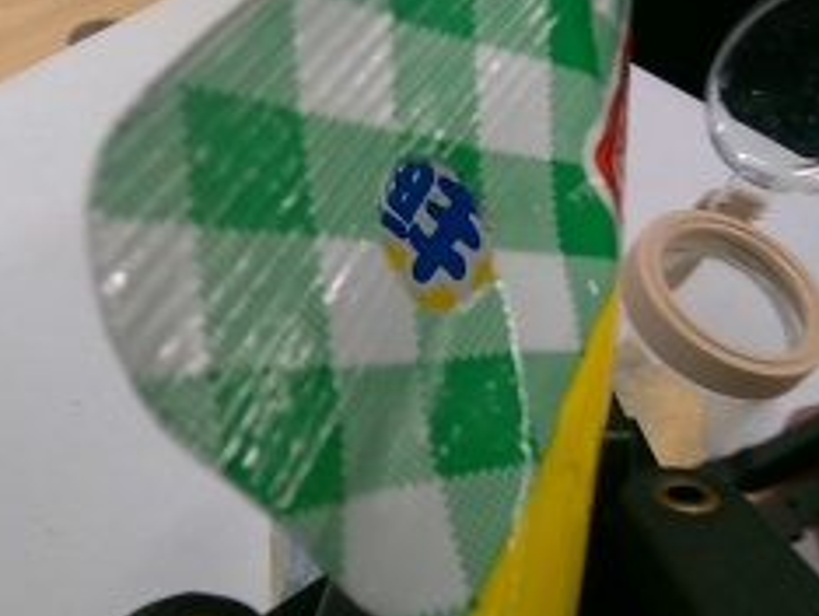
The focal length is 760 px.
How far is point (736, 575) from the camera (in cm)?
6.5
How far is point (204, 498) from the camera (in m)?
0.28
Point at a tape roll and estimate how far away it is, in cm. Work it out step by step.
Location: (691, 236)
Edges: (649, 230), (797, 379)
Size in pixels = √((797 − 649)² + (379 − 230)²) = 210 px
True size ≈ 7.5 cm
Distance from the camera = focal length × true size / size in pixels = 760 × 7.5 / 210 = 27.1 cm
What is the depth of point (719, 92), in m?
0.29
